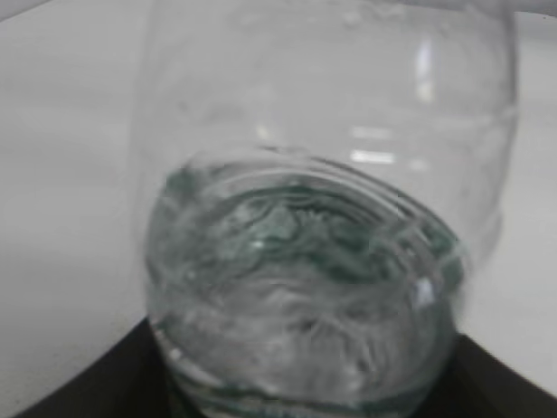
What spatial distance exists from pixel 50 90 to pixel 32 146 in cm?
7.7

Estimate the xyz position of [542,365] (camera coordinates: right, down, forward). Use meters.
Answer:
(0.105, 0.062, 0.179)

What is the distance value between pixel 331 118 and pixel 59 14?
0.325 meters

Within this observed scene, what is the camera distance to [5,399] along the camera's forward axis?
0.525 feet

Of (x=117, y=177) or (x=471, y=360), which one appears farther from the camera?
(x=117, y=177)

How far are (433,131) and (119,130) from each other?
220mm

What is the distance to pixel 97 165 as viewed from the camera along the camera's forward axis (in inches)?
10.53

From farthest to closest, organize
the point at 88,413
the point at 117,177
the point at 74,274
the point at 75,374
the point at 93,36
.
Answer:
1. the point at 93,36
2. the point at 117,177
3. the point at 74,274
4. the point at 75,374
5. the point at 88,413

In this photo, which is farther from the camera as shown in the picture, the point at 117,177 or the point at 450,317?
the point at 117,177

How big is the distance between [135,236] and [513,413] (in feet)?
0.622

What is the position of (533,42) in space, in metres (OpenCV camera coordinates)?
(0.266, -0.175, 0.463)

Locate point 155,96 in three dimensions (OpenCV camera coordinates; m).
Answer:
(-0.093, -0.085, 0.337)

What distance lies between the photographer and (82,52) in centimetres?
39.0

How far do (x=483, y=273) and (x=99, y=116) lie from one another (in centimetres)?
26.1

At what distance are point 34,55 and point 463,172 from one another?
356 millimetres

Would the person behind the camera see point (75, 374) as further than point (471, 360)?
Yes

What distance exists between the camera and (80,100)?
32.6cm

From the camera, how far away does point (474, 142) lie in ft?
1.024

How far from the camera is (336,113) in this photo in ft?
1.093

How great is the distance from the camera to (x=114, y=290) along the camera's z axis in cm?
19.8

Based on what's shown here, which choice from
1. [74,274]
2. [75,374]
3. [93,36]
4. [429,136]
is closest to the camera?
[75,374]

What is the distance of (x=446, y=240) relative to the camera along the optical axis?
23.4 centimetres

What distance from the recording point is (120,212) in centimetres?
23.8
